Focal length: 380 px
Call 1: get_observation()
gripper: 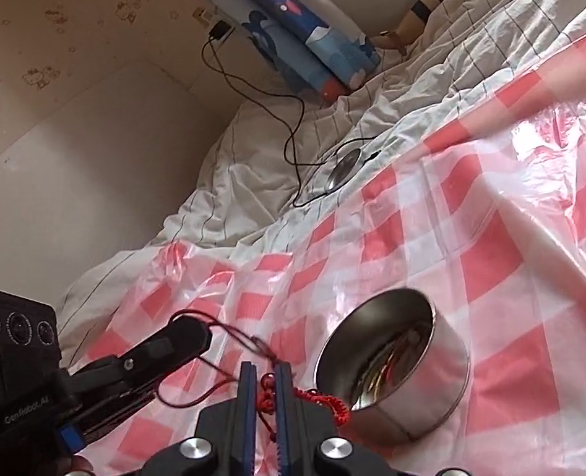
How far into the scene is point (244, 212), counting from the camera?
Roughly 84.5 cm.
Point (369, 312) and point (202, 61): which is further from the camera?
Point (202, 61).
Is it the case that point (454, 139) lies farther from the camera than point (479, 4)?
No.
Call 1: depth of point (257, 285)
Roughly 56.4 cm.
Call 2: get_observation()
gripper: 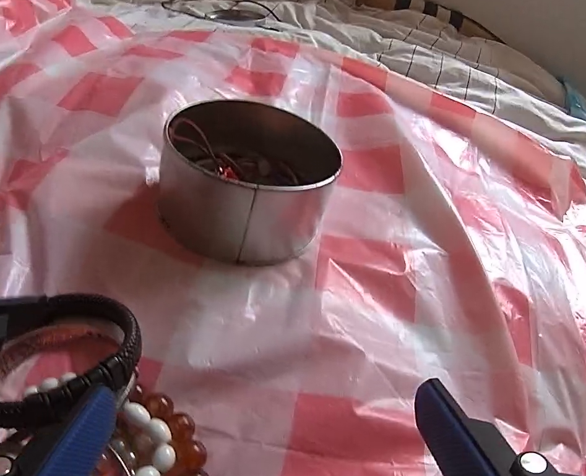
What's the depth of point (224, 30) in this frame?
Roughly 49.3 cm.
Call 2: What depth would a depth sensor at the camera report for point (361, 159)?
Roughly 30.0 cm.
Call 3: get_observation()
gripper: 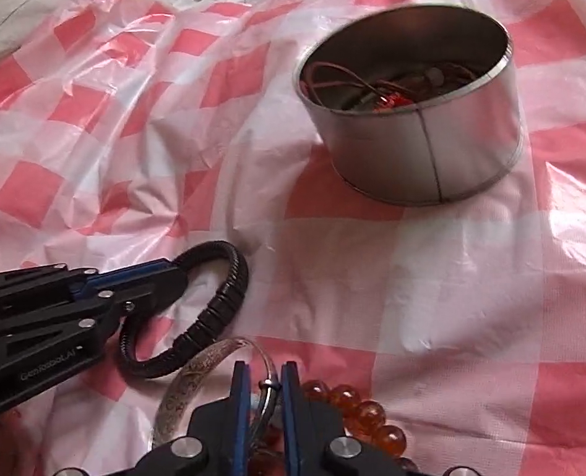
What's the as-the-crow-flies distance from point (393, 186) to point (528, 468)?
Roughly 11.5 cm.
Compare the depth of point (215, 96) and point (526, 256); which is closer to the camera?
Point (526, 256).
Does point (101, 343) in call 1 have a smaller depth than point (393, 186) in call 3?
No.
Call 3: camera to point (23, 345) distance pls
Roughly 12.1 cm.
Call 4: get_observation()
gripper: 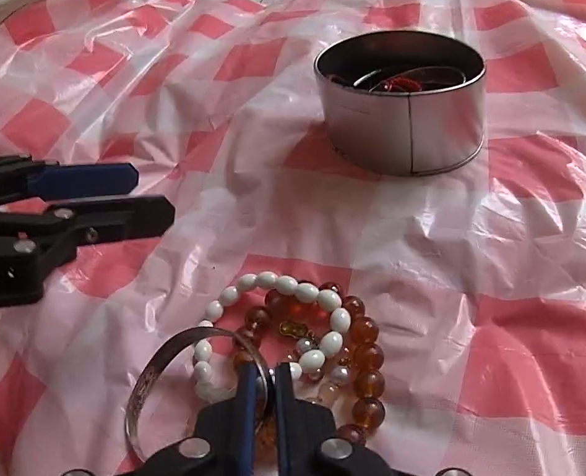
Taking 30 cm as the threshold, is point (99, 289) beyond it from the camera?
No.
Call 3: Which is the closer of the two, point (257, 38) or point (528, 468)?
Point (528, 468).
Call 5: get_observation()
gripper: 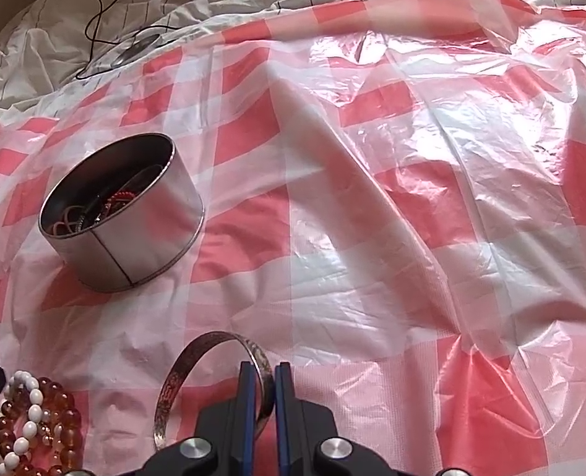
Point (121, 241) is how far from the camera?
Roughly 18.8 cm.
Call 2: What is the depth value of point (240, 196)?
Roughly 16.9 cm.
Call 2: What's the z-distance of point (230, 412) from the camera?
Roughly 13.5 cm.
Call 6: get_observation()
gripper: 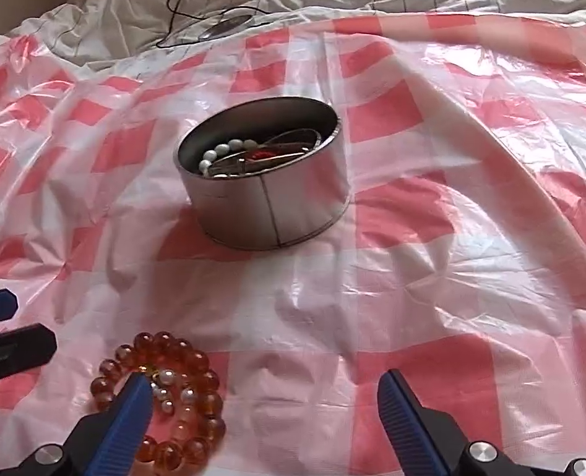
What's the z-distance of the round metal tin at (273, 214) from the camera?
Roughly 19.5 cm.
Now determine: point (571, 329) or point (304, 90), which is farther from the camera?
Point (304, 90).
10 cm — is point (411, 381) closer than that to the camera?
No.
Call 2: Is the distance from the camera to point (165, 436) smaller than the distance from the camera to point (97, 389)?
No.
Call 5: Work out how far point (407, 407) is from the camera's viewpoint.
Roughly 11.5 cm.
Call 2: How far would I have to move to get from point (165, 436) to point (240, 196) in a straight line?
Roughly 10.5 cm.
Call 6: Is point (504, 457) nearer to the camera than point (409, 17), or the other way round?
Point (504, 457).
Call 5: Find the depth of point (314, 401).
Roughly 12.8 cm.
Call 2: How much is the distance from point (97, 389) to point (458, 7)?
Roughly 113.9 cm.
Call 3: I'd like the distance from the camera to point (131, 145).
Roughly 31.3 cm.
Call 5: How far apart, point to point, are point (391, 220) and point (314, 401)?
Roughly 8.4 cm.
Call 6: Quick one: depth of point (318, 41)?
Roughly 40.4 cm.
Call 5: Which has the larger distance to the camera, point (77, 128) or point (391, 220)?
Point (77, 128).
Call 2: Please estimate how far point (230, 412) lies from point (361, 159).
Roughly 22.5 cm.
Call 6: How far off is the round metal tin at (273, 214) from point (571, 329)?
Roughly 15.2 cm.
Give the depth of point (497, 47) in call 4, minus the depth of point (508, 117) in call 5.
4.9 cm.
